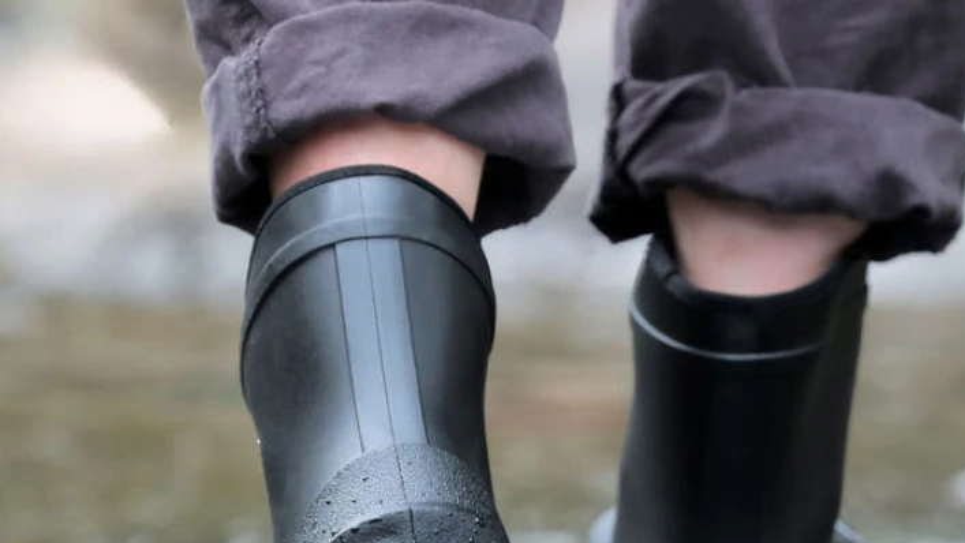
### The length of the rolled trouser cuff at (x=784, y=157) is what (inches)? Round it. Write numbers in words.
Six inches

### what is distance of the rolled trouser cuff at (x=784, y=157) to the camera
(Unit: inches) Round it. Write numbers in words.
Forty-three inches

